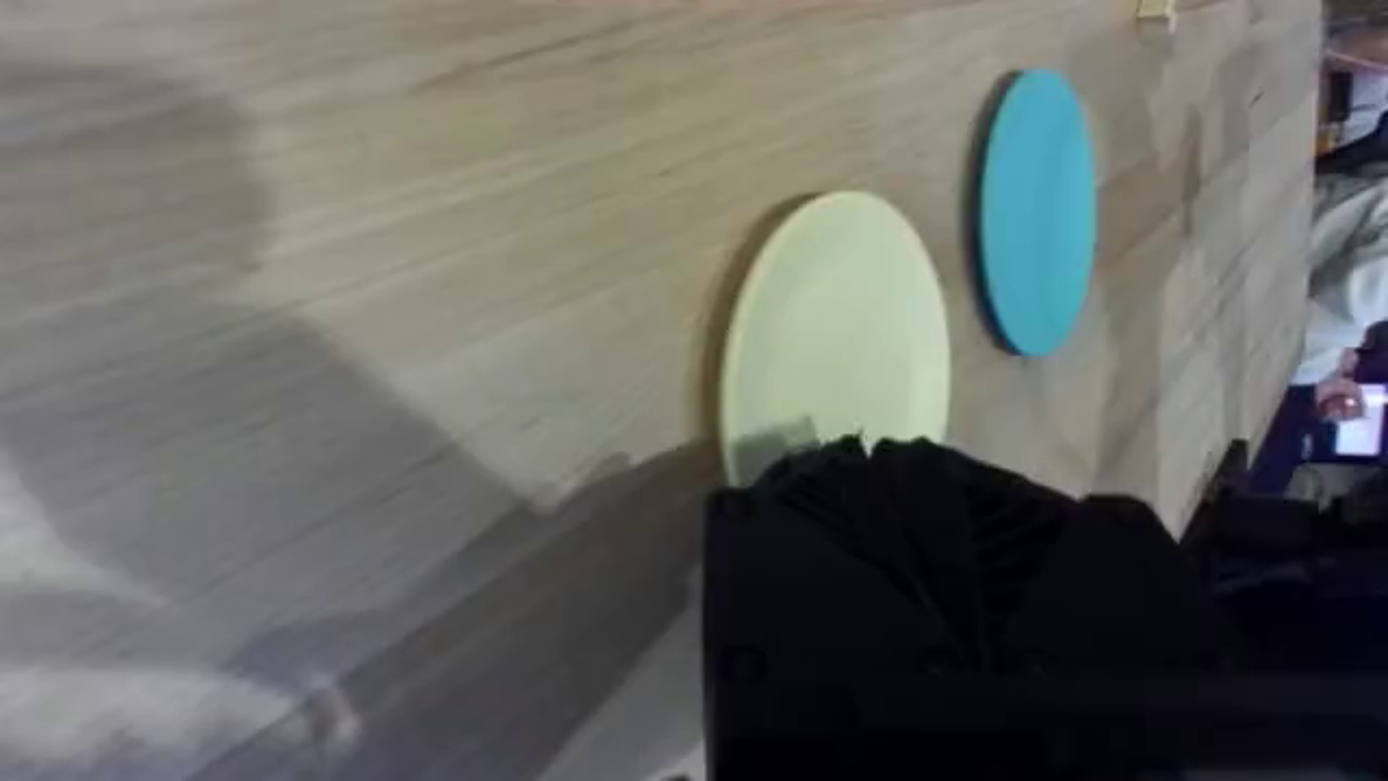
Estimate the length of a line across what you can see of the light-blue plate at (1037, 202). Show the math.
Real size ≈ 11.2 cm
Edges: (1037, 72), (1037, 354)
Size in pixels = 354 - 72 = 282 px
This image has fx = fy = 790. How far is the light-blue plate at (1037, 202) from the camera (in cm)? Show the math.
Depth = focal length × real size / size in pixels = 790 × 11.2 / 282 = 31.4 cm
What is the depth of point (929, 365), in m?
0.27
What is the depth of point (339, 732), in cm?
13.4
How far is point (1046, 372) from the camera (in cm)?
35.9
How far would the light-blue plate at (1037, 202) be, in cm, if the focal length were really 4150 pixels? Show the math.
Depth = focal length × real size / size in pixels = 4150 × 11.2 / 282 = 164.8 cm
